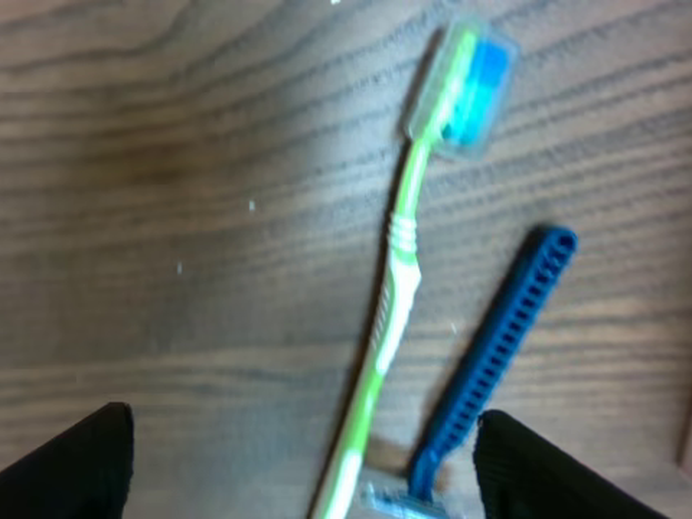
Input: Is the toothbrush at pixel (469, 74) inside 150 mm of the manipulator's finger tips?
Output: yep
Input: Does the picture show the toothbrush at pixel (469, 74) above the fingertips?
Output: yep
